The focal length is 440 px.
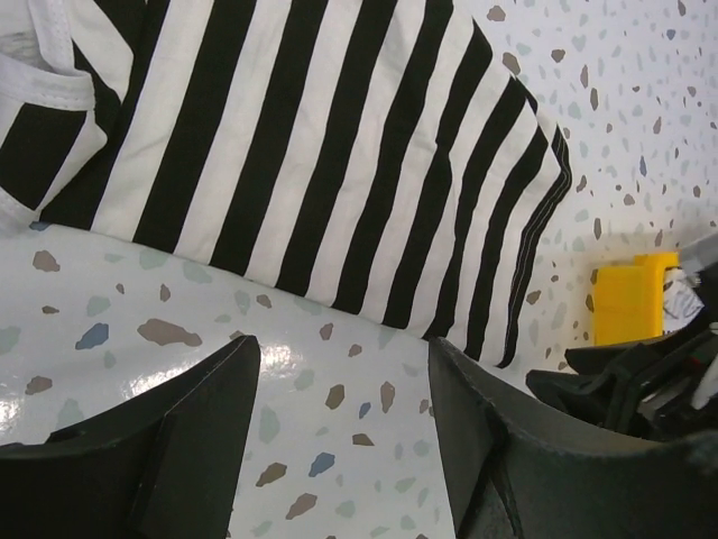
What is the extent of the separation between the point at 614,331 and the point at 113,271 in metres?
0.397

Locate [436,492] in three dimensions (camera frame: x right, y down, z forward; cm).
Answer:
(5.2, 16.2, 32.1)

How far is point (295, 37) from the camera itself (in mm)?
250

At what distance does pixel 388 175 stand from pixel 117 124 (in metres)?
0.155

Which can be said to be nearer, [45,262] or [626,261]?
[45,262]

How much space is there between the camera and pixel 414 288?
0.300m

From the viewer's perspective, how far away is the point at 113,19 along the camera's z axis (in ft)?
0.665

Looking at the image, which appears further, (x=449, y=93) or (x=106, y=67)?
(x=449, y=93)

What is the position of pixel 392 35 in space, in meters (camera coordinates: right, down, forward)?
(0.016, -0.147, 0.269)

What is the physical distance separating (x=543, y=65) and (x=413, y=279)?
0.729 ft

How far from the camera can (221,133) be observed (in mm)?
231

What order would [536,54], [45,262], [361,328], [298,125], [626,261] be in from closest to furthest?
1. [45,262]
2. [298,125]
3. [361,328]
4. [536,54]
5. [626,261]

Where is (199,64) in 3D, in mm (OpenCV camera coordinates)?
(-86, -107, 224)

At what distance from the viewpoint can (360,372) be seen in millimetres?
283

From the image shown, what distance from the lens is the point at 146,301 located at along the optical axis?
0.216 m

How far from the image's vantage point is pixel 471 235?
32.8 centimetres

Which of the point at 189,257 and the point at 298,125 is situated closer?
the point at 189,257

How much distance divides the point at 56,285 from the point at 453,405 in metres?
0.187

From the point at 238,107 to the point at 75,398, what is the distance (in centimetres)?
16.6

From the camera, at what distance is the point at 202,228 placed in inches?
8.99

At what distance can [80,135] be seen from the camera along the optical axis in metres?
0.177

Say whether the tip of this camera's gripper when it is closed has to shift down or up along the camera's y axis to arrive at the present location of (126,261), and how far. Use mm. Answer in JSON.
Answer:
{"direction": "up", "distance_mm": 30}

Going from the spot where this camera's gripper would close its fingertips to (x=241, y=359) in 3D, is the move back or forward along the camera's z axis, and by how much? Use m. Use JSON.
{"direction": "back", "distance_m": 0.023}

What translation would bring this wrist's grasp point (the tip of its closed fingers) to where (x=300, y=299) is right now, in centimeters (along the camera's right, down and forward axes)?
(-3.1, -0.9, 11.1)

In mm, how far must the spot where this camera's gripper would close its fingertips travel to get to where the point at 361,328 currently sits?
134

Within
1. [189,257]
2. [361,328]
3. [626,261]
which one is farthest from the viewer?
[626,261]

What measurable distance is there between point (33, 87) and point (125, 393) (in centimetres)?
13.8
